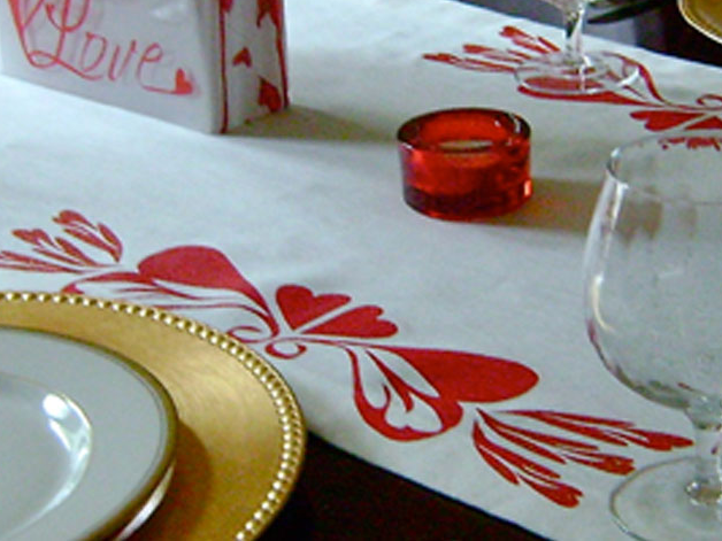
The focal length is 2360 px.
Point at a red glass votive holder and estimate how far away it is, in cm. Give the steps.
Position in the image: (466, 163)
Edge pixels: (400, 163), (529, 162)
Size in pixels = √((529 − 400)² + (163 − 162)²) = 129 px
Real size ≈ 7.2 cm
Distance from the camera = focal length × real size / size in pixels = 2360 × 7.2 / 129 = 131.7 cm
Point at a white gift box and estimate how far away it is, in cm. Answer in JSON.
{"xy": [133, 8], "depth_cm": 144.9}
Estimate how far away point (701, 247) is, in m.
1.003
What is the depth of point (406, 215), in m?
1.326
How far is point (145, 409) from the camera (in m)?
1.083
